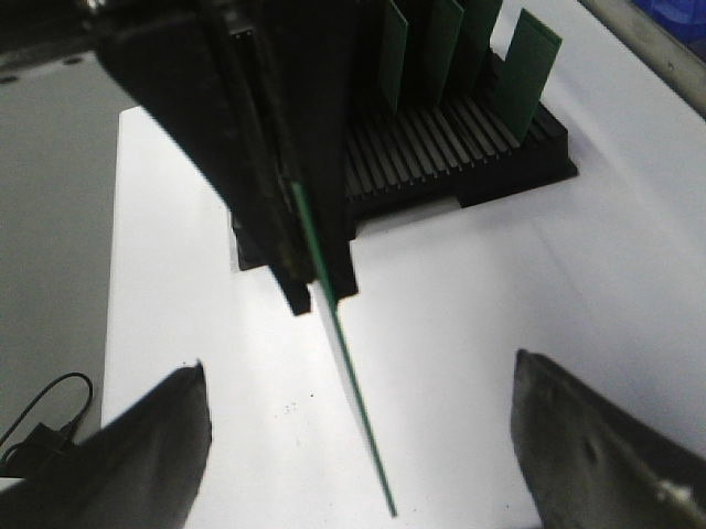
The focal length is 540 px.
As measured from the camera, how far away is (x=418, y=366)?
1.119 ft

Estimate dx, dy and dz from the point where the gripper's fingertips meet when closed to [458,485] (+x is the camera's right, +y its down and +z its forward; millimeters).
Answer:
(56, 94, 179)

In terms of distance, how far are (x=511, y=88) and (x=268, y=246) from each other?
1.101 ft

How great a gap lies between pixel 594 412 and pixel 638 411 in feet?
0.83

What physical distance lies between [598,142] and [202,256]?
1.058 ft

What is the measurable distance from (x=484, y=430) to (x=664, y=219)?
19.7 centimetres

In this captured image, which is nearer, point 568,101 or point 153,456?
point 153,456

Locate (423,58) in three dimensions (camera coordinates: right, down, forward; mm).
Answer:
(64, -168, 473)

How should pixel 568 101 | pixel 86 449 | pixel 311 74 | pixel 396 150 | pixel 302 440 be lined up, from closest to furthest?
1. pixel 86 449
2. pixel 311 74
3. pixel 302 440
4. pixel 396 150
5. pixel 568 101

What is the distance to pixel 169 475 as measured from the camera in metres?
0.09

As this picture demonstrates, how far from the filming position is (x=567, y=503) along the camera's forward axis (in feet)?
0.30

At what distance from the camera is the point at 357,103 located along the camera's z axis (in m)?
0.47

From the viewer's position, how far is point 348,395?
32.9 centimetres

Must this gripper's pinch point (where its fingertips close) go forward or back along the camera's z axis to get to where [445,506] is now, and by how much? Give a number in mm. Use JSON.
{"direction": "forward", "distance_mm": 174}

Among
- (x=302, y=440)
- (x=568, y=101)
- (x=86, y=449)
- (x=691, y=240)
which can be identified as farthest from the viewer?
(x=568, y=101)

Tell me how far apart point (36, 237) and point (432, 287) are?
5.016 feet

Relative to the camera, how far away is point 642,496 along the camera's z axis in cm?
6.8

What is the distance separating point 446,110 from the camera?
0.44 meters

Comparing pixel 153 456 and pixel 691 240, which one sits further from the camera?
pixel 691 240

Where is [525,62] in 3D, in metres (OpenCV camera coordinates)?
(0.124, -0.133, 0.385)

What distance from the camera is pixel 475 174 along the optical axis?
39.7 cm

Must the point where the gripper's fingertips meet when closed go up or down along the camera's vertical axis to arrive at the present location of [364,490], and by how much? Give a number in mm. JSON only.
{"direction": "down", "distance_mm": 100}

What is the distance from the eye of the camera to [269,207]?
0.388ft

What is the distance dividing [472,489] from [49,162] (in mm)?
1849

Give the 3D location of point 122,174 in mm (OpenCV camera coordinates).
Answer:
(-209, -71, 504)

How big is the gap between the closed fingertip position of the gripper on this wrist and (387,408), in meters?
0.22

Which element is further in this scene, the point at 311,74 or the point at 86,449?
the point at 311,74
